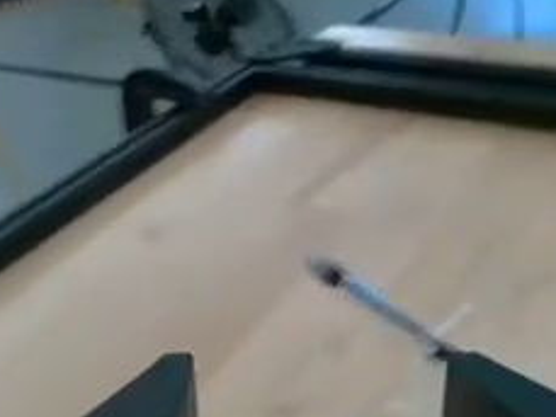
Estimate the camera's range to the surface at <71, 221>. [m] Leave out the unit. 0.482
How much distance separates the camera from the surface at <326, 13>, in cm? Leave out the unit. 348.2
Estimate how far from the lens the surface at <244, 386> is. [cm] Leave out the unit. 34.3
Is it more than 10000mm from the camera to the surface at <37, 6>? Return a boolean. False
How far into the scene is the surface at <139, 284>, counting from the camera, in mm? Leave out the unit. 418
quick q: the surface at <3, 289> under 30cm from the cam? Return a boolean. False
